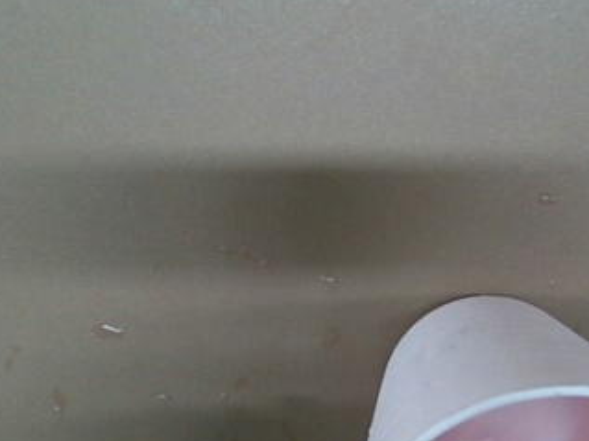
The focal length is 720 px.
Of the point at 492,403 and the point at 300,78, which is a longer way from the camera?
the point at 300,78
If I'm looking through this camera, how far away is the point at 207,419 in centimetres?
21.0 centimeters
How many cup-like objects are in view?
Just one
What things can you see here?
A pale pink cup-like object and a brownish-grey surface
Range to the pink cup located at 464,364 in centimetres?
14.5 centimeters
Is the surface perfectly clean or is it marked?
It is marked with small specks and scuffs.
